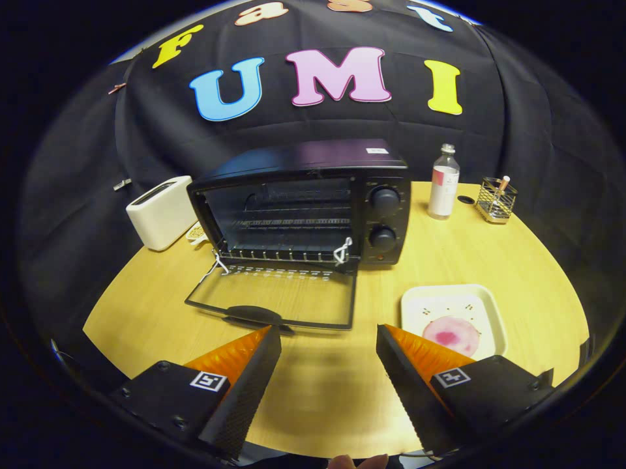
How far away from the viewer does the black toaster oven located at column 307, row 202 sit? Tell me briefly.
Approximately 48 cm.
Please report the distance between the lens and the spot at column 168, row 169. Tell me briefly.
Depth: 76 cm.
Under 23 cm from the camera, the white toaster located at column 160, row 212? Yes or no?
No
Work out how far the white square plate located at column 490, row 306 is from the camera's viewpoint. Tell me briefly.
About 22 cm.
Is the wooden table located at column 327, row 391 or the spot at column 367, row 353 the nearer one? Answer in a sentence.
Pretty sure it's the wooden table located at column 327, row 391.
Distance between the wooden table located at column 327, row 391 and the white square plate located at column 490, row 306 please
Tell me briefly.
About 27 cm apart.
